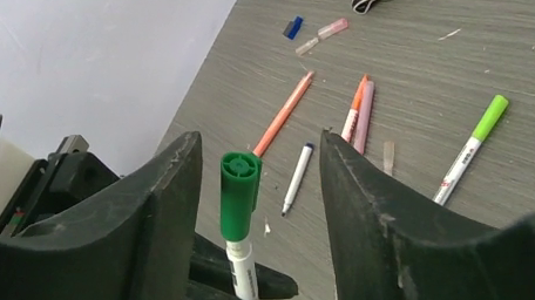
[request] Imagine walking toward the camera from a point far beyond both objects along its line of sight. Which would you reach first, the green cap at (x=239, y=166) or the pink cap at (x=338, y=25)? Format: JSON
[reply] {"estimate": "the pink cap"}
[request] Lowering the maximum range of a depth filter until one of the pink cap at (x=338, y=25) or the green cap at (x=239, y=166) is dropped, which goes first? Format: JSON
[reply] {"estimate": "the pink cap"}
[request] Camera's-eye view: which sideways move, right or left, would risk hitting the pink cap at (x=338, y=25)? Format: JSON
[reply] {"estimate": "right"}
[request] To move the view from the pink cap at (x=338, y=25) over to the green cap at (x=239, y=166), should the frame pan left or right? Format: JSON
[reply] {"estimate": "left"}
